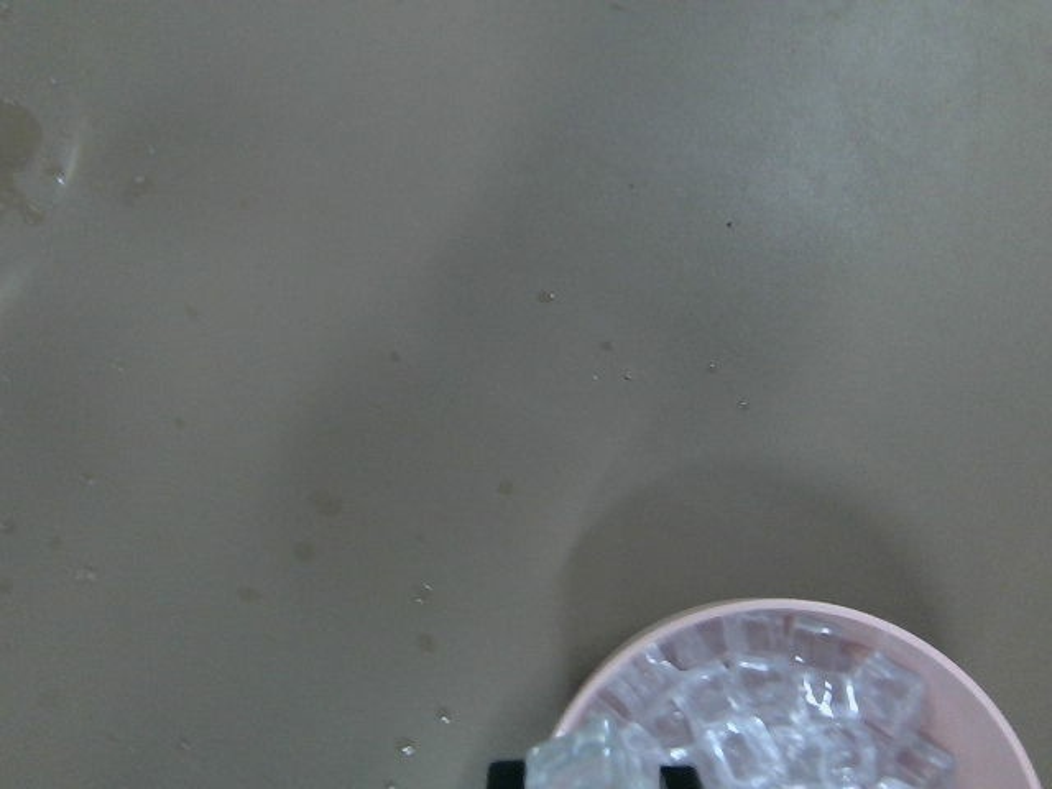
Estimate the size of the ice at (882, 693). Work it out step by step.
Real size ≈ 3.3 cm
Opposite edges: (853, 676), (921, 716)
Apparent size = √((921 − 853)² + (716 − 676)²) = 79 px
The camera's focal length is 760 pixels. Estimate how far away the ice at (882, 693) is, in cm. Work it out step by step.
Distance = focal length × real size / apparent size = 760 × 3.3 / 79 = 31.7 cm
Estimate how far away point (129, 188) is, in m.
0.404
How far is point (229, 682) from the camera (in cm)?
39.0
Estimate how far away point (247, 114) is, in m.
0.404
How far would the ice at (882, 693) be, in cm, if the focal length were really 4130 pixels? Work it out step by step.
Distance = focal length × real size / apparent size = 4130 × 3.3 / 79 = 172.5 cm
